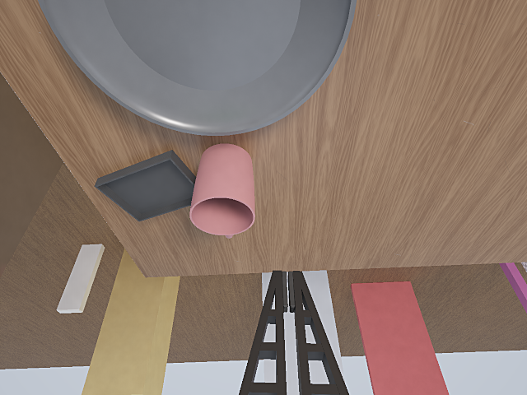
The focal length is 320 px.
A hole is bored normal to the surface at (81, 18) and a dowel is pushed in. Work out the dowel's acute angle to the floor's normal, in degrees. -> 26
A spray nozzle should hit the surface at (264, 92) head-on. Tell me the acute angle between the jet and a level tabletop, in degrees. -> 67
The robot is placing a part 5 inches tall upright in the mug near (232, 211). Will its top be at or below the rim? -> No.
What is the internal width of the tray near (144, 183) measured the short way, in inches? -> 3
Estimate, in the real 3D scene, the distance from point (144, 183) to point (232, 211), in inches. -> 5
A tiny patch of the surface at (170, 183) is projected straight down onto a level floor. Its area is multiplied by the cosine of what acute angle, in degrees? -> 0
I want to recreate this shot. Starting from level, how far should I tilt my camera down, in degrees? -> 40
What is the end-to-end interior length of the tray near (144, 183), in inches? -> 4
